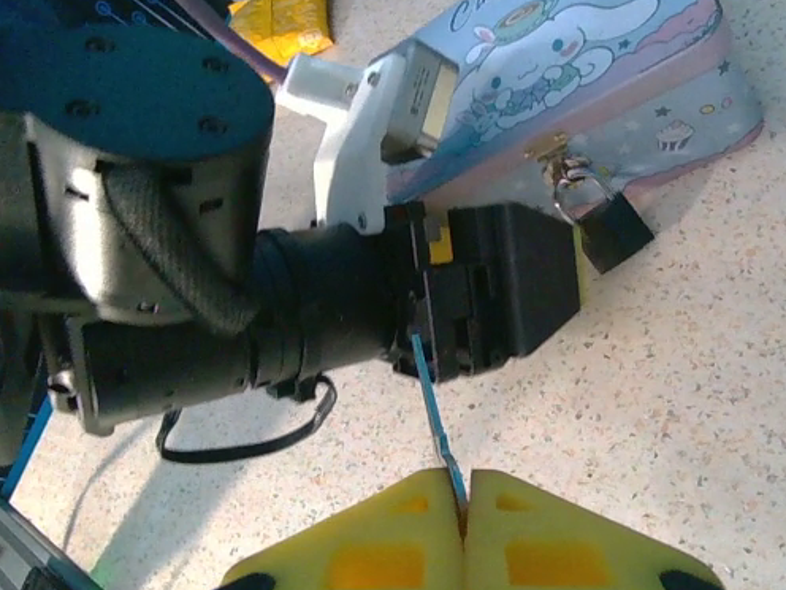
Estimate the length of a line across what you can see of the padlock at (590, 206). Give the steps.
Actual size ≈ 4.9 cm
Endpoints: (566, 175), (629, 256)
Size in pixels = sqrt((629 - 566)^2 + (256 - 175)^2) = 103 px
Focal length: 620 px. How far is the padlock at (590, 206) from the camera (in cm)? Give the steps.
Distance from the camera = focal length * actual size / size in pixels = 620 * 4.9 / 103 = 29.5 cm
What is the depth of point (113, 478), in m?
0.526
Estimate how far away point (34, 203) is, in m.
0.143
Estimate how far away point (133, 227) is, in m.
0.141
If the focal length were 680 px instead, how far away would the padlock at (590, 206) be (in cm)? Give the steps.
Distance from the camera = focal length * actual size / size in pixels = 680 * 4.9 / 103 = 32.3 cm
